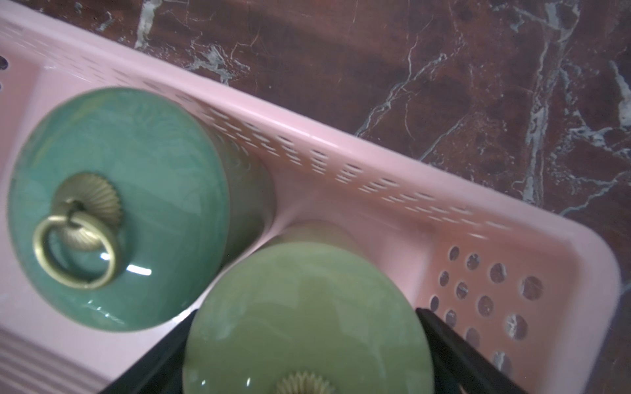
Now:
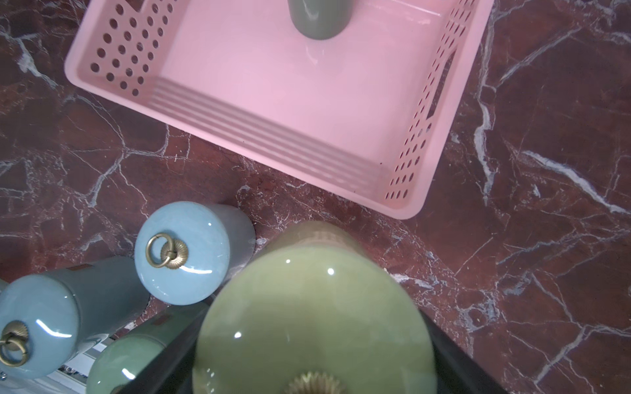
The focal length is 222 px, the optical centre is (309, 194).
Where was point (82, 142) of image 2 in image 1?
out of view
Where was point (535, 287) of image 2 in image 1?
out of view
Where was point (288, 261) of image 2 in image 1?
moved
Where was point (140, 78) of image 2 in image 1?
out of view
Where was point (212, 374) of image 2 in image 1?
moved
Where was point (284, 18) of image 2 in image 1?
hidden
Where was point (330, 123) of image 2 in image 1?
out of view
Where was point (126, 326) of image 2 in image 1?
out of view
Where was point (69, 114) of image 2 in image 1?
out of view
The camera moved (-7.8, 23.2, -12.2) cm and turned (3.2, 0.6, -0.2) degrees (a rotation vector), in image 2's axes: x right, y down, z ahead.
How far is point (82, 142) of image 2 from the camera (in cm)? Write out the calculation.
In image 1: out of view, so can't triangulate
Estimated depth ≈ 28.7 cm
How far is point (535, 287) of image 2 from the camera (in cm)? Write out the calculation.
In image 1: out of view, so can't triangulate
Estimated depth ≈ 25.1 cm
